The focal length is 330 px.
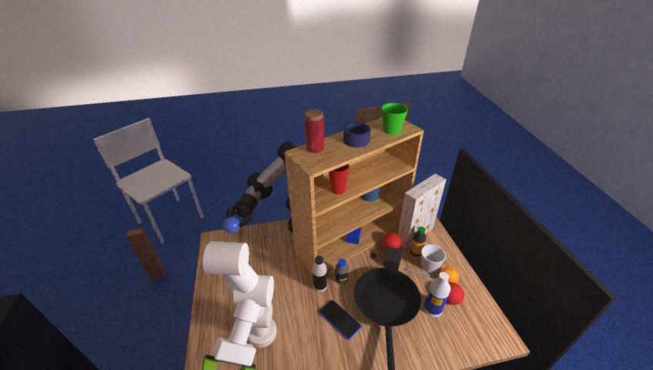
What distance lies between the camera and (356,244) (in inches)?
55.53

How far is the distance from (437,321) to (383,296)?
20.1cm

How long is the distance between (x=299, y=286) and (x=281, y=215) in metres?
1.70

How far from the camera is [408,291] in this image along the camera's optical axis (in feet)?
4.03

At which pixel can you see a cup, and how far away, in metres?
(393,119), 1.122 metres

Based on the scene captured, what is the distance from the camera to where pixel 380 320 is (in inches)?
45.14

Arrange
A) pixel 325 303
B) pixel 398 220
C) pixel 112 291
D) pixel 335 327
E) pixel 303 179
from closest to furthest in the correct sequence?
pixel 303 179
pixel 335 327
pixel 325 303
pixel 398 220
pixel 112 291

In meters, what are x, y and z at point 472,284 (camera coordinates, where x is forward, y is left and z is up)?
(1.263, -0.566, -0.384)

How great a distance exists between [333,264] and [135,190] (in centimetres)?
193.5

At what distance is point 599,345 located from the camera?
78.45 inches

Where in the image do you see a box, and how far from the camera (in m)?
(393, 258), 1.301 m

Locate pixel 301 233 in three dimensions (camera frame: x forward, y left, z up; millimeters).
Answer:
(1239, 95, -186)

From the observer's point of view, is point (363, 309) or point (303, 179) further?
point (363, 309)

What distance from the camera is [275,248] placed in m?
1.42

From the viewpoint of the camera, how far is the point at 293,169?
3.525 ft

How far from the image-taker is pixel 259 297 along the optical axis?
2.557 feet

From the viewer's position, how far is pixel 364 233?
1460 mm

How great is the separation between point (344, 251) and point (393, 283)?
0.779 ft

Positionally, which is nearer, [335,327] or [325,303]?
[335,327]

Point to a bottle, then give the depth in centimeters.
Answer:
[418,242], 131.9 centimeters
